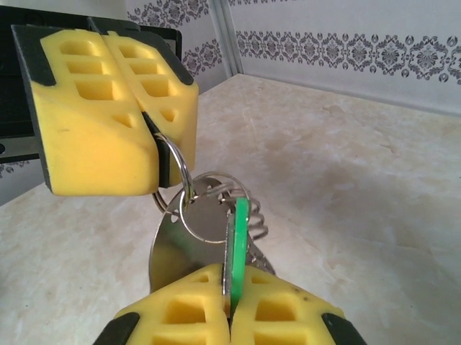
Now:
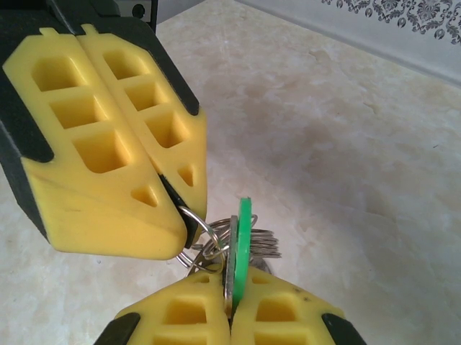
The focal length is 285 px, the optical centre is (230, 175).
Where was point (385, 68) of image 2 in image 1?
[397, 113]
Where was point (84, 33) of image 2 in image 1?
moved
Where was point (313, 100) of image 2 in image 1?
[330, 147]
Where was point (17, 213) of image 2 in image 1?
[59, 267]
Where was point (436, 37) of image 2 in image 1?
[442, 81]
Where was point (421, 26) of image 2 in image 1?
[424, 73]
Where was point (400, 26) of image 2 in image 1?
[404, 76]
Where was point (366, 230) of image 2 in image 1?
[399, 264]
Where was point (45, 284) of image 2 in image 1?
[77, 333]
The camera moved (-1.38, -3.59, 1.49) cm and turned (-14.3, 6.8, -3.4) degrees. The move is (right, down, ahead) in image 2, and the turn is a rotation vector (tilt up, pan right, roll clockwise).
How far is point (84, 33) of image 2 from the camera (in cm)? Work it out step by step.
Same point in image 1: it moved, so can't triangulate
Estimated depth ≈ 8.1 cm
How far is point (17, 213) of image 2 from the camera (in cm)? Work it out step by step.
Same point in image 1: (59, 267)
Lens distortion: small
Corrected for the turn = (59, 267) rotated by (14.3, -6.8, 3.4) degrees = (15, 186)
Parallax in y = 186 − 213 = -27 px
Pixels from centre = 186 − 175 = 11 px
Depth = (focal length × move down − pixels from centre × move ahead) / parallax = (285 × (-3.59) − 11 × 1.49) / (-27) = (-1023.15 − 16.39) / (-27) = -1039.54 / (-27) = 38.5 cm
